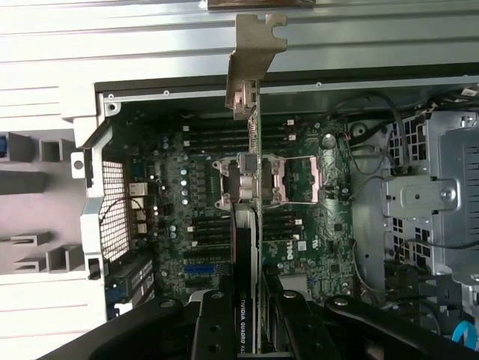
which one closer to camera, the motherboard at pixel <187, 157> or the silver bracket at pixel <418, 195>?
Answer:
the silver bracket
